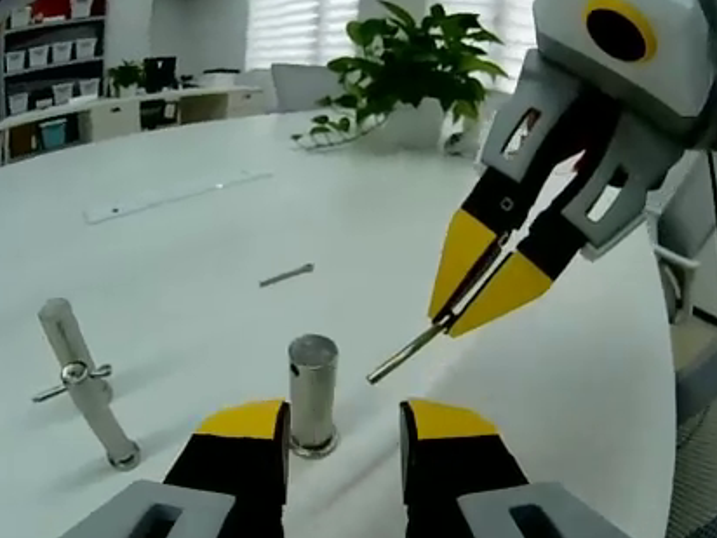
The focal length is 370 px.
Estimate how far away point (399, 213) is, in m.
0.458
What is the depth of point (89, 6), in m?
3.165
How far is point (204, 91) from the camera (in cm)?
285.3
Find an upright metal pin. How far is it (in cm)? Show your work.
Pixel: (314, 396)
Edge pixels: (289, 396), (333, 396)
Apparent size = 333 − 289 = 44 px
Actual size ≈ 1.8 cm
Depth = focal length × actual size / apparent size = 370 × 1.8 / 44 = 15.1 cm
